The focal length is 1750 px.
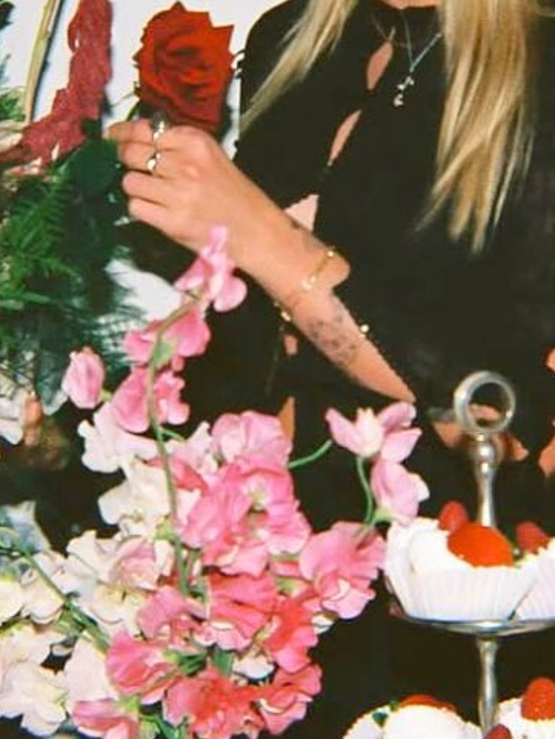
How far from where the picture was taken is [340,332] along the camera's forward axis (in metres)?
1.63

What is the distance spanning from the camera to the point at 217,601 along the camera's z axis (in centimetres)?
111

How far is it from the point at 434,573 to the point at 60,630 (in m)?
0.27

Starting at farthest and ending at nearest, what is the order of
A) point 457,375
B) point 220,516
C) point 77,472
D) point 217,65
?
1. point 77,472
2. point 457,375
3. point 217,65
4. point 220,516

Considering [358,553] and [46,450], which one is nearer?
[358,553]

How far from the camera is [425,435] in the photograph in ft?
5.72

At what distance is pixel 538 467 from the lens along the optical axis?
5.78ft

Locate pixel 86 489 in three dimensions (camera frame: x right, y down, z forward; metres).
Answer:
(-0.22, 0.14, 2.01)

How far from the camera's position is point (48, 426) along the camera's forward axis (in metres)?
1.60

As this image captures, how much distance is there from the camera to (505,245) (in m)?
1.77

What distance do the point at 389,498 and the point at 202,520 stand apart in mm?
135

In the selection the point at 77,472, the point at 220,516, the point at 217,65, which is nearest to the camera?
the point at 220,516

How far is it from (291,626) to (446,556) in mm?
115

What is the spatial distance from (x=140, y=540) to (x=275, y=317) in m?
0.81

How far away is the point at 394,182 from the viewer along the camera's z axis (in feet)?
6.04

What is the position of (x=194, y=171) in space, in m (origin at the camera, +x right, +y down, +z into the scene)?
(-0.07, -0.18, 1.55)

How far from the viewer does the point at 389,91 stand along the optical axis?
6.16 ft

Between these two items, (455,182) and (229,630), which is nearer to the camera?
(229,630)

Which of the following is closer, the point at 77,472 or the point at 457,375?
the point at 457,375

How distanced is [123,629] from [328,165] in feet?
2.74

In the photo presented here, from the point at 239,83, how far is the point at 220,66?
2.36 ft

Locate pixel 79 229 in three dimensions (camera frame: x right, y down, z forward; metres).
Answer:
(-0.18, -0.13, 1.58)

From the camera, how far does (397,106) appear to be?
187 centimetres
